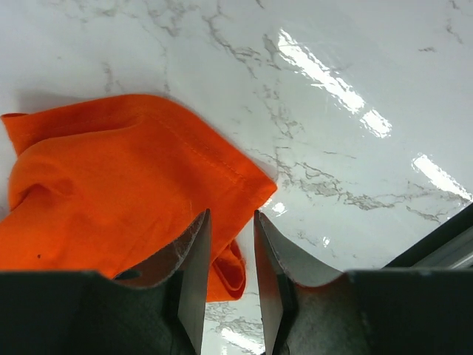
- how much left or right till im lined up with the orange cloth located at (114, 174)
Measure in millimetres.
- Left 74 mm.
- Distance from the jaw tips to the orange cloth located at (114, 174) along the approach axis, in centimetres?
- 4.0 cm.
